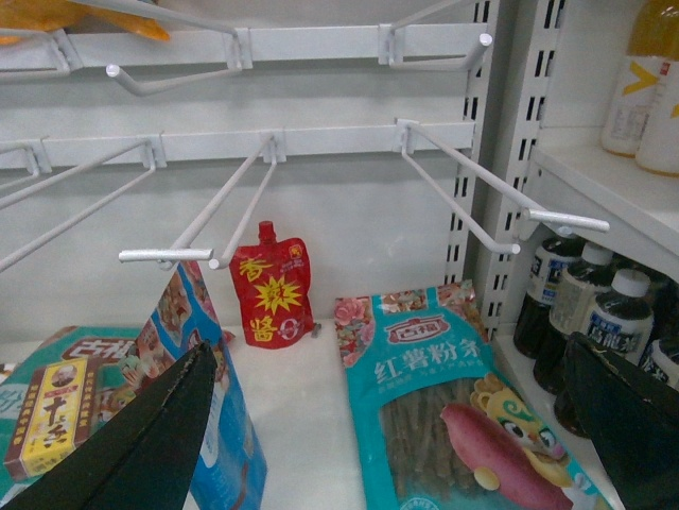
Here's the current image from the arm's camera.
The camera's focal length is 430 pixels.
To center on the teal snack bag, the arm must translate right.
In the gripper's forward direction, the gap from the tips to the teal snack bag measures 7.5 inches.
The lateral shift required before the jaws line up with the blue packet is 1.6 inches to the left.
In the end effector frame, the vertical misalignment between the approach axis and the teal snack bag is 10.3 inches down.
